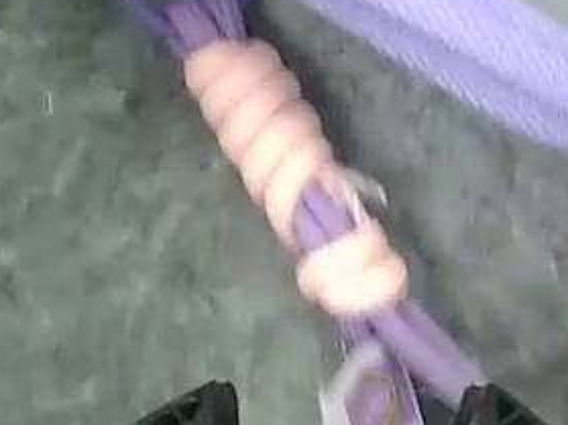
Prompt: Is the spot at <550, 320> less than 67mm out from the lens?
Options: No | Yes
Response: No

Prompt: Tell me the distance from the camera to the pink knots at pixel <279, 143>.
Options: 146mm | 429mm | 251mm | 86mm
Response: 146mm

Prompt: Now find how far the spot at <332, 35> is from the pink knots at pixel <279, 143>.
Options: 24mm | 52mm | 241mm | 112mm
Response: 24mm

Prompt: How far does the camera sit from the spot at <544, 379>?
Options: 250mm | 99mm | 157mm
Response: 157mm

